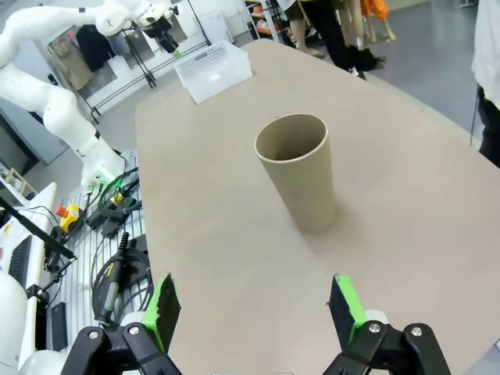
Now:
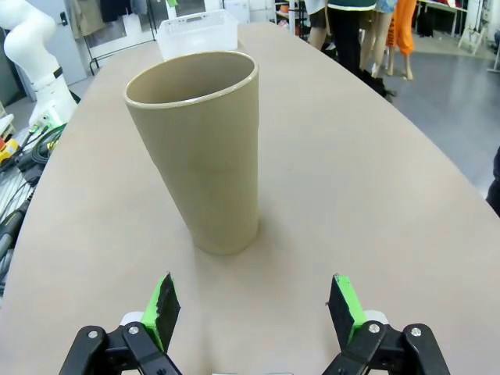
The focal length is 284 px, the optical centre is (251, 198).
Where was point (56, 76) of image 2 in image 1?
[98, 138]
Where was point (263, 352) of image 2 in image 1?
[365, 278]
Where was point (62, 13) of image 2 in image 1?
[50, 75]
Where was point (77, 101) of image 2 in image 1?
[120, 155]
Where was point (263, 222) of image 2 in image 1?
[336, 205]
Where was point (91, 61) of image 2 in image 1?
[91, 111]
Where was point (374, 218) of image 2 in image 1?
[402, 183]
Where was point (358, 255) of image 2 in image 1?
[399, 208]
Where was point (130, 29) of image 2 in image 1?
[118, 70]
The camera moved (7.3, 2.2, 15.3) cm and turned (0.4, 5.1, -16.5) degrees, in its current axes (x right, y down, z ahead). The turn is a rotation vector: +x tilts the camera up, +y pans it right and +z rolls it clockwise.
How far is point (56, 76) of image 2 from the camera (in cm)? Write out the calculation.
Same point in image 1: (98, 138)
Lens distortion: too large to triangulate
Estimated depth ≈ 66.8 cm
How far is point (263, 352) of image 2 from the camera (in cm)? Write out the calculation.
Same point in image 1: (365, 278)
Lens distortion: too large to triangulate
Estimated depth ≈ 19.6 cm
